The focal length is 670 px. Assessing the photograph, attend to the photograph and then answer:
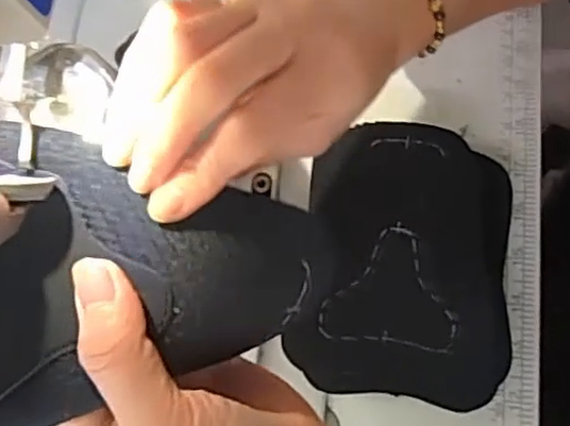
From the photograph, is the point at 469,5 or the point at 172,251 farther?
the point at 469,5

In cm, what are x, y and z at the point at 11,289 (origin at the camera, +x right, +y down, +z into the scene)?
(-9.1, 2.5, 24.7)

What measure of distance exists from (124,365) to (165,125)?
73mm

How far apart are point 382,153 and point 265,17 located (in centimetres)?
16.1

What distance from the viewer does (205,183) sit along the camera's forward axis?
0.718ft

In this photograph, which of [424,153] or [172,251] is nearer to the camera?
[172,251]

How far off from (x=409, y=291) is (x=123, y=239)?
0.170 metres

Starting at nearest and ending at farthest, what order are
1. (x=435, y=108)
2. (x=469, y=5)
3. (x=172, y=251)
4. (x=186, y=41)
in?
(x=186, y=41) → (x=172, y=251) → (x=469, y=5) → (x=435, y=108)

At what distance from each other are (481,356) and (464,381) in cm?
1.9

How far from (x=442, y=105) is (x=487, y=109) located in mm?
27

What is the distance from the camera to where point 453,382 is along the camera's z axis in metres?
0.352

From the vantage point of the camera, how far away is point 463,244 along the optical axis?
1.158ft

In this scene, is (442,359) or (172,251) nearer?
(172,251)

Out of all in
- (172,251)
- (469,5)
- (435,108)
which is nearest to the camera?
(172,251)

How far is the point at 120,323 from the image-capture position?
0.217 metres

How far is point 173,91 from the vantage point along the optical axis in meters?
0.208

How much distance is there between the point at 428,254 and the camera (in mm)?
353

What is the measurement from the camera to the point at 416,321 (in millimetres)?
347

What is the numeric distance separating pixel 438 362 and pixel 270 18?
0.209 metres

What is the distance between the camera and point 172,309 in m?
0.231

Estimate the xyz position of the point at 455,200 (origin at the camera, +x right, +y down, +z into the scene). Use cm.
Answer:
(9.4, -0.7, 35.8)

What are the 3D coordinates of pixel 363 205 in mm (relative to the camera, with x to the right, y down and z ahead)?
(43, -4, 362)

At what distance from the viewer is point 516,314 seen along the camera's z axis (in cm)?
36.8
